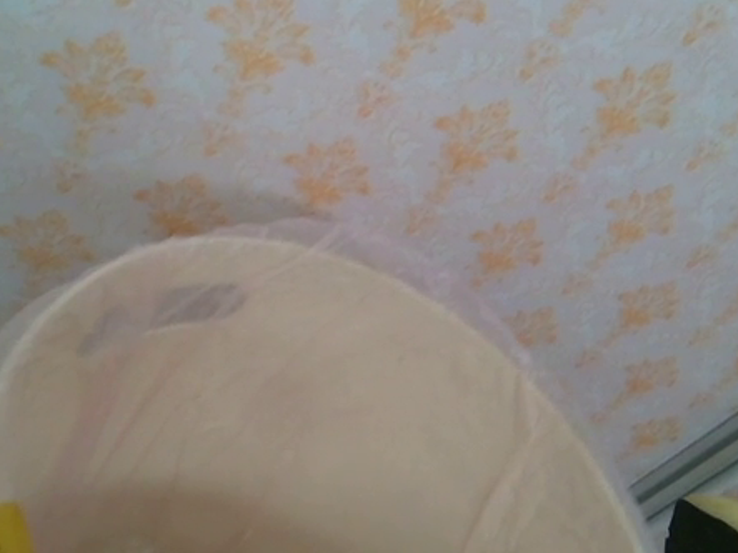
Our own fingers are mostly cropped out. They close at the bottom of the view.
Operator: how much do we shift the wrist sideways to center the fingers on the bin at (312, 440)
(in cm)
Robot: left 2 centimetres
Operator: Give the along-axis distance from the fingertip plane to the bin.
A. 50 centimetres
B. 24 centimetres
Robot: B.
